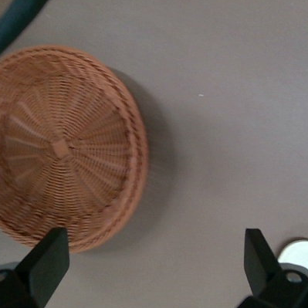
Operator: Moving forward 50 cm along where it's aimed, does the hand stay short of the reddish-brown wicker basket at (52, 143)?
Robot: no
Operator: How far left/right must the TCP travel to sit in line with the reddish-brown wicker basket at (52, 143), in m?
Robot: 0.183 m to the left
